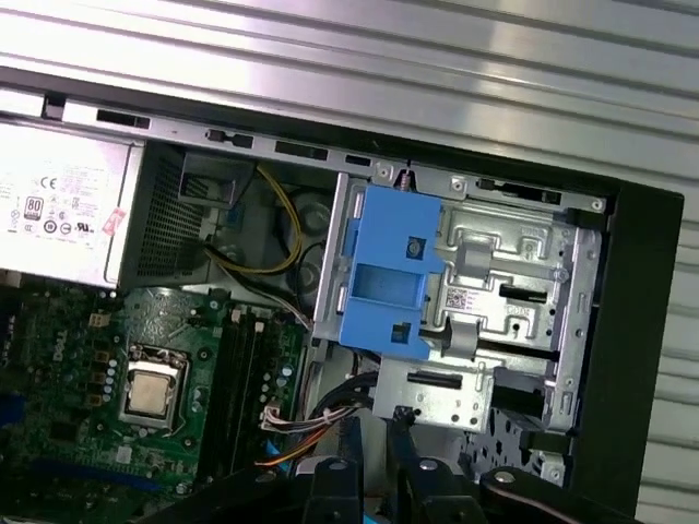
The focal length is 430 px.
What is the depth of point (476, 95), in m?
0.395
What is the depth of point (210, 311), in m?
0.365
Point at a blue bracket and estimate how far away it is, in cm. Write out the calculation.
Pixel: (389, 240)
Opposite edges: (376, 352), (405, 193)
Apparent span = sqrt((405 - 376)**2 + (352 - 193)**2) = 162 px
Actual span ~ 8.1 cm
Distance from the camera = focal length * actual span / apparent span = 430 * 8.1 / 162 = 21.5 cm
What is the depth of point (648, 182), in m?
0.399
